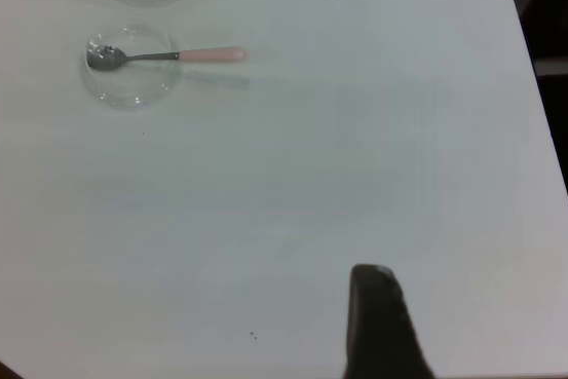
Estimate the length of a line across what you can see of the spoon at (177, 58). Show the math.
Real span ≈ 13.9 cm
Edge pixels: (87, 58), (243, 58)
Span in the image = 243 − 87 = 156 px
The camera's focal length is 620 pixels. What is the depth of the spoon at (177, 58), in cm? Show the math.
Distance from the camera = focal length × real span / span in the image = 620 × 13.9 / 156 = 55.2 cm
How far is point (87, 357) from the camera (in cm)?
44.1
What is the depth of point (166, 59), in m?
0.56
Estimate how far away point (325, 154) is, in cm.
51.5
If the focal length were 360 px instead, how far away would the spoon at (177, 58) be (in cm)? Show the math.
Distance from the camera = focal length × real span / span in the image = 360 × 13.9 / 156 = 32.1 cm
